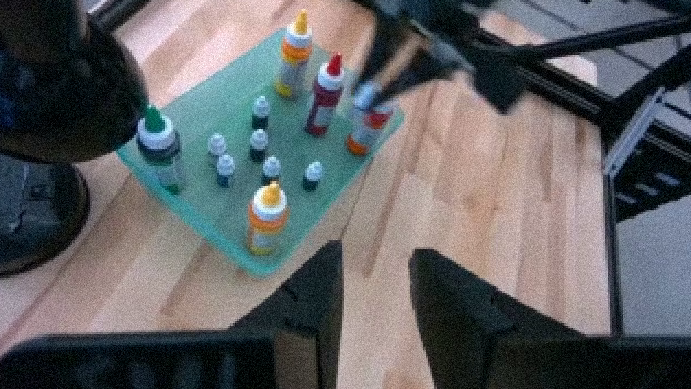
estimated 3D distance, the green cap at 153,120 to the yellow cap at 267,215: 119 millimetres
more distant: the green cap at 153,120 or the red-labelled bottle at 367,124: the red-labelled bottle
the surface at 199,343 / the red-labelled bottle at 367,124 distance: 392 millimetres
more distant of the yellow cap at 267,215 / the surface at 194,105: the surface at 194,105
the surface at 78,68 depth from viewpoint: 248 millimetres
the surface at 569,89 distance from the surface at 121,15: 715 millimetres
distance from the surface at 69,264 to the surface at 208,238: 119 millimetres
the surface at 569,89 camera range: 651 millimetres
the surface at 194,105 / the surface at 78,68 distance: 181 millimetres
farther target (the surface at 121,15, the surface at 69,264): the surface at 121,15
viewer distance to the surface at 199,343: 35 millimetres
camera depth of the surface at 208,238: 365 millimetres
